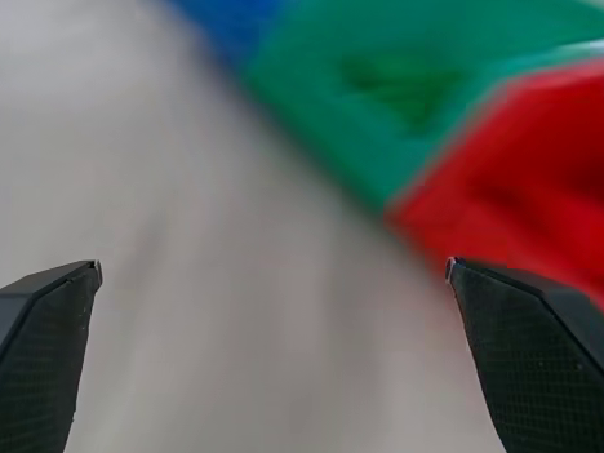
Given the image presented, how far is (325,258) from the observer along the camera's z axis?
0.720 feet

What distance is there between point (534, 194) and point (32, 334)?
0.181 m

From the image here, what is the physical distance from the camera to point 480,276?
9.3 cm

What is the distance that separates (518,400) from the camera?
0.079 metres

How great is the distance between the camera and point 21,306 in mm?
66

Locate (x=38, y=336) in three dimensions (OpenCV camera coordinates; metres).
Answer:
(-0.037, 0.015, 0.068)

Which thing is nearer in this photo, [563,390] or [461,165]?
[563,390]

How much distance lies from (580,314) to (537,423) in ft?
0.055

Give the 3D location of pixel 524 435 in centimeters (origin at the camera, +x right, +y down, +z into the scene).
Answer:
(3.3, 3.1, 7.8)

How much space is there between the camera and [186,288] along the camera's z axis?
0.196m

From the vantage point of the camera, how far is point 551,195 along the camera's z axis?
196 millimetres

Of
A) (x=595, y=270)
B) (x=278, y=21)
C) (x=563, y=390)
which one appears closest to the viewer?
(x=563, y=390)

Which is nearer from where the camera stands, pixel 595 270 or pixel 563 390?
pixel 563 390

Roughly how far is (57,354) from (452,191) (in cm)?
15.6

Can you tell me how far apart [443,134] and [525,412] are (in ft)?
0.461

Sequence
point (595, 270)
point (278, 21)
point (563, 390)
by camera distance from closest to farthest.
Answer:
point (563, 390) < point (595, 270) < point (278, 21)

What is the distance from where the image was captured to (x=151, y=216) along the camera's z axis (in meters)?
0.224

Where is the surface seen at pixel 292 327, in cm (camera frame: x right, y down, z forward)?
(-0.4, 3.8, 19.0)

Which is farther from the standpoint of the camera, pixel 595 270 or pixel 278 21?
pixel 278 21

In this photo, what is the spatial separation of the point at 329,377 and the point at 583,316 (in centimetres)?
11.5

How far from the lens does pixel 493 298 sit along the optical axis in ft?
0.288

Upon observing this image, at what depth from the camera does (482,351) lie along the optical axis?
92 mm
